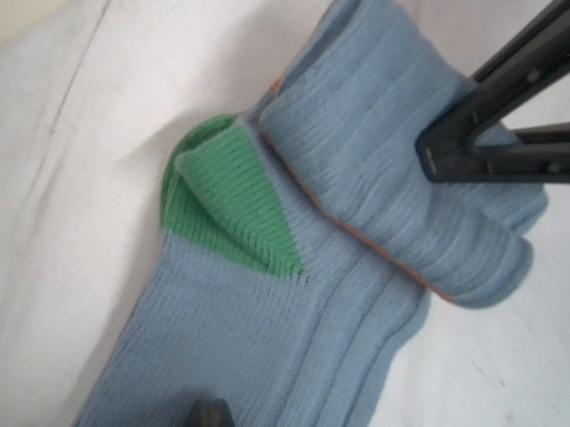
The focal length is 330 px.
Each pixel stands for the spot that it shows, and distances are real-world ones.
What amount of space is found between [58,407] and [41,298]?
0.094 ft

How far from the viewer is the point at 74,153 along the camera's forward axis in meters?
0.090

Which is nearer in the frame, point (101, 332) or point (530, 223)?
point (101, 332)

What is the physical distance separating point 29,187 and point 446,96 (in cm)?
13.0

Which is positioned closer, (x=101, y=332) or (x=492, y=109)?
(x=101, y=332)

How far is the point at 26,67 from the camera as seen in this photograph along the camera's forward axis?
0.088m

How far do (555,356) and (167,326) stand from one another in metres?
0.177

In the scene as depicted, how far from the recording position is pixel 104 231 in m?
0.090

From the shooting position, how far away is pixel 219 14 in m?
0.125

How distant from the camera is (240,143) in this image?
9.0cm

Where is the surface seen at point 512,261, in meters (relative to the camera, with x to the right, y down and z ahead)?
(0.064, 0.014, 0.114)

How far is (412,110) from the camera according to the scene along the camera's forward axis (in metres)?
0.114

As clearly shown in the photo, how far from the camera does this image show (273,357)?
0.104 meters

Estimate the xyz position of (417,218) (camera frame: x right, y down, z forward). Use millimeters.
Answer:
(38, 2, 111)

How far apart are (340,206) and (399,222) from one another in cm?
1.8

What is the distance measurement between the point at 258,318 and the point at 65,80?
0.094 meters

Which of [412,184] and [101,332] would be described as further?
[412,184]

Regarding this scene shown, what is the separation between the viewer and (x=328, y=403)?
0.361 ft

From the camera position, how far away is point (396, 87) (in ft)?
0.359

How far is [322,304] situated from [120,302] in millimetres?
66

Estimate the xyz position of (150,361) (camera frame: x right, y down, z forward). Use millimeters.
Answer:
(-39, 40, 87)

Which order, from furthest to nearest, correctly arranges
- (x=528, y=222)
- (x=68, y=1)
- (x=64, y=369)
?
(x=528, y=222) > (x=68, y=1) > (x=64, y=369)

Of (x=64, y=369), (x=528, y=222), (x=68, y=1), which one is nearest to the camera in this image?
(x=64, y=369)
